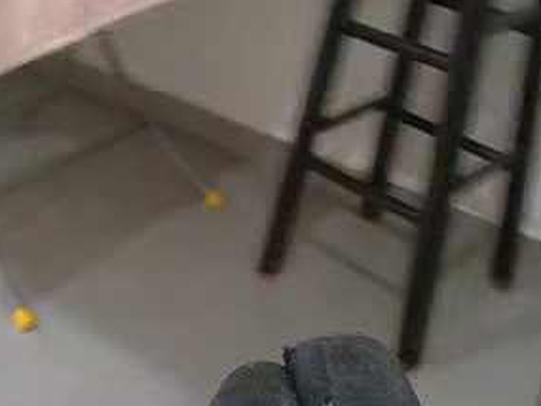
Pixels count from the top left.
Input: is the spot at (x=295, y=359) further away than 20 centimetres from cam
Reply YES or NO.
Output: NO
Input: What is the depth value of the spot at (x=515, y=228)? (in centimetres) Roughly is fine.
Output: 109 centimetres
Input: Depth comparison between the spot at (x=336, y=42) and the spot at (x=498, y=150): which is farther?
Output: the spot at (x=498, y=150)
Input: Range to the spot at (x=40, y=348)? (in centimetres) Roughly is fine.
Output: 103 centimetres
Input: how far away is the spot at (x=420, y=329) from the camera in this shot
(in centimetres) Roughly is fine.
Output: 97 centimetres
